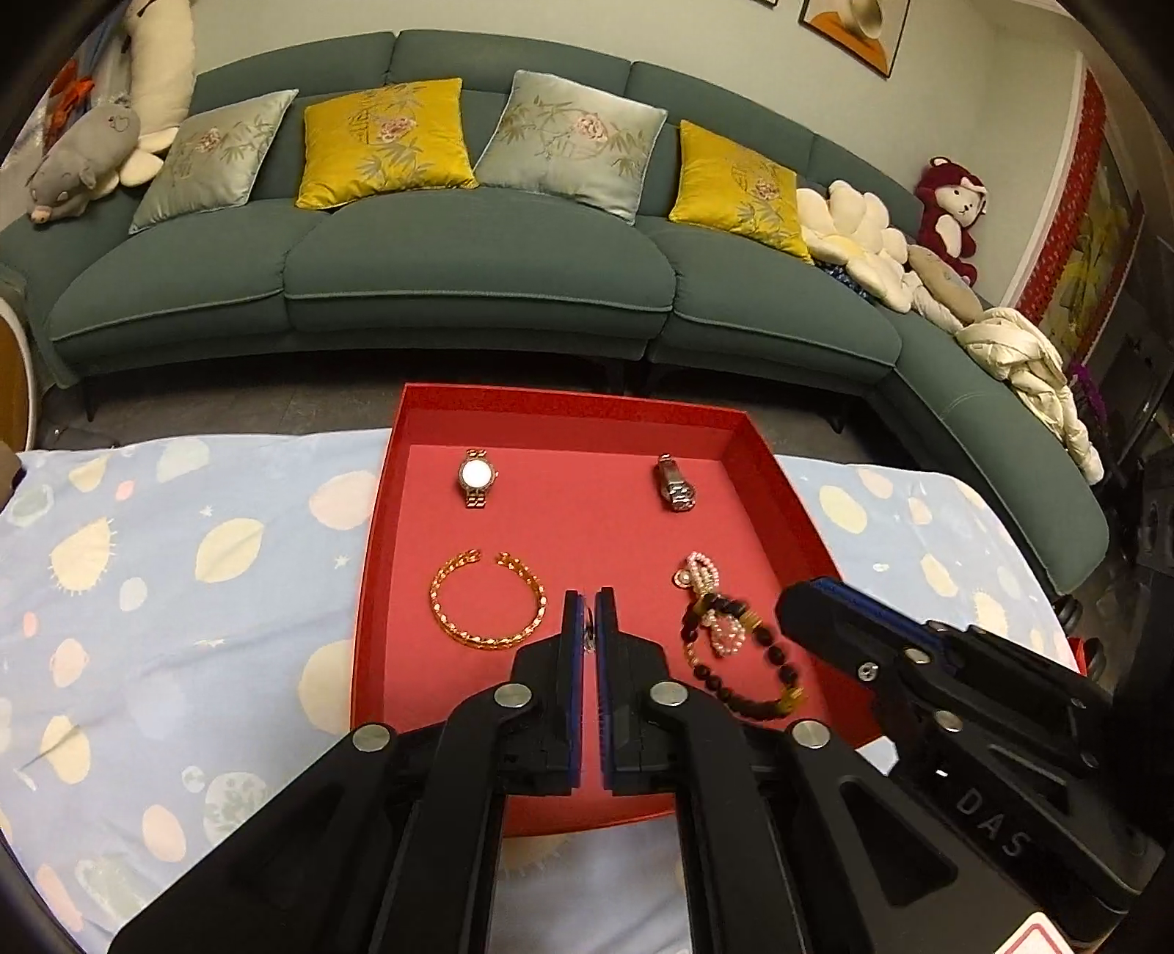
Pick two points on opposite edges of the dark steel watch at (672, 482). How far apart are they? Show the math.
Physical span ≈ 4.2 cm
Opposite edges: (659, 456), (687, 511)
Span in pixels = sqrt((687 - 659)^2 + (511 - 456)^2) = 62 px
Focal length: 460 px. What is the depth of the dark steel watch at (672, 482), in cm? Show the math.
Depth = focal length * physical span / span in pixels = 460 * 4.2 / 62 = 31.2 cm
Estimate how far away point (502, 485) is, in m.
0.28
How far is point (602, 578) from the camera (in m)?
0.25
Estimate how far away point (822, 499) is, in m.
0.35
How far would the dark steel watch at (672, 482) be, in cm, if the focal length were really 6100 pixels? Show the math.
Depth = focal length * physical span / span in pixels = 6100 * 4.2 / 62 = 413.2 cm
